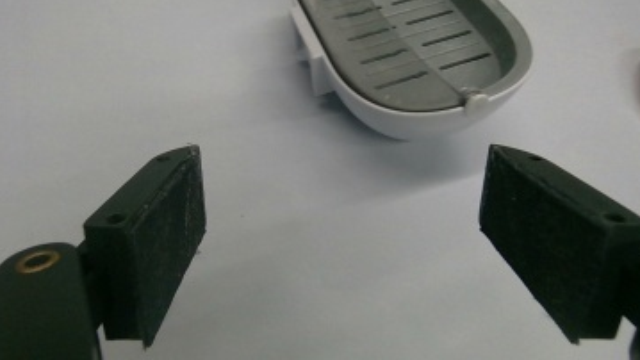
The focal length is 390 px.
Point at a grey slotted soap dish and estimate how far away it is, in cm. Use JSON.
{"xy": [414, 43], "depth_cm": 18.3}
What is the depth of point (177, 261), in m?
0.082
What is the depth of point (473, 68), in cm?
17.1
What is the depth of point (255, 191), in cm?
16.1
